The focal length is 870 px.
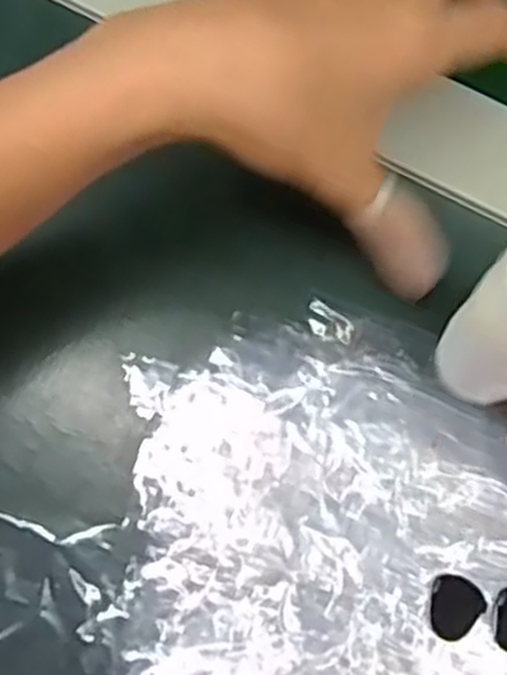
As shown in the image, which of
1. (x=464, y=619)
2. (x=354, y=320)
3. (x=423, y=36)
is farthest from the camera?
(x=354, y=320)

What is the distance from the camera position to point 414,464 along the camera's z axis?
10.80 inches

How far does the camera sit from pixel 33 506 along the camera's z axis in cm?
28.5

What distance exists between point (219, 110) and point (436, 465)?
0.131 meters

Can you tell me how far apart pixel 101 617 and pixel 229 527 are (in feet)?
0.151

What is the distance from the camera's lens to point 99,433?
0.289 meters

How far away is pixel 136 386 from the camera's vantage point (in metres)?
0.291

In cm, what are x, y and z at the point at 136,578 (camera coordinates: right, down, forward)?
(-3.5, 7.2, 27.6)

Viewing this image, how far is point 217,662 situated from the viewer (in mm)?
268

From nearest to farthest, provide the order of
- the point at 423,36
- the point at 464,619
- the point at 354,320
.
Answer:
the point at 423,36
the point at 464,619
the point at 354,320

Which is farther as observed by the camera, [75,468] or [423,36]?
[75,468]

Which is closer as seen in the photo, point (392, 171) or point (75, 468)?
point (392, 171)

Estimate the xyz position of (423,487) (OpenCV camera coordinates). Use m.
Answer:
(0.053, 0.046, 0.273)

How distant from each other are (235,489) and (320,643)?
51 millimetres

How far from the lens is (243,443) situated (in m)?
0.280

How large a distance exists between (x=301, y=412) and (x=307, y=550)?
4.1 cm

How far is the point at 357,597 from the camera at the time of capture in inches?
10.51

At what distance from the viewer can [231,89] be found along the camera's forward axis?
0.699ft

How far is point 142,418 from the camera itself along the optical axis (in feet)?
0.943

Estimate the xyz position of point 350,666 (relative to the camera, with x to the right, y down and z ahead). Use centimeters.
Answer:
(2.9, 9.5, 26.4)

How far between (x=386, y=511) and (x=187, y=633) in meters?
0.069

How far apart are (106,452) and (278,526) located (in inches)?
2.39

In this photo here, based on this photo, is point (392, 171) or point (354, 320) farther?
point (354, 320)
